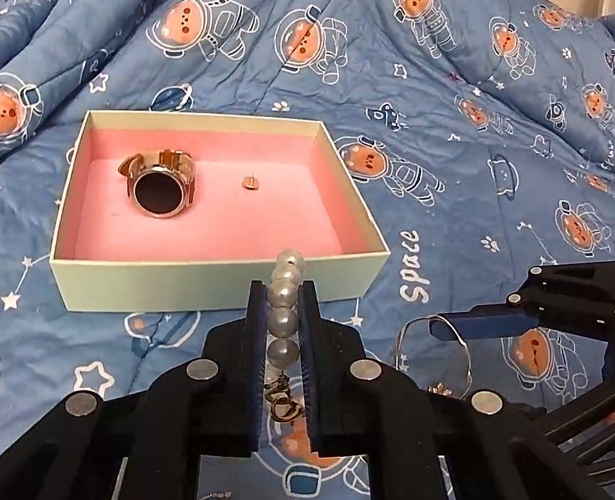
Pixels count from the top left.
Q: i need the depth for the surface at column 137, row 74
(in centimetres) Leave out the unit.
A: 32.1
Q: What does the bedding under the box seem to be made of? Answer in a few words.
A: Soft quilted fabric
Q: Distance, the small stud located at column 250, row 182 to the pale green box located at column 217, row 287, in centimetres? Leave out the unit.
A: 12.6
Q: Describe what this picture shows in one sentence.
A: A black gripper holds a string of pearl-like beads in front of an open box containing a watch and a tiny piece of jewelry, on a blue quilt printed with astronauts, while another black gripper sits near a thin bangle on the right.
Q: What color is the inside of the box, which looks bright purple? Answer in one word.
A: Pink
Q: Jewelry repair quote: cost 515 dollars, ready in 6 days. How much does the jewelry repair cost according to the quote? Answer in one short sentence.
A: The repair costs 515 dollars.
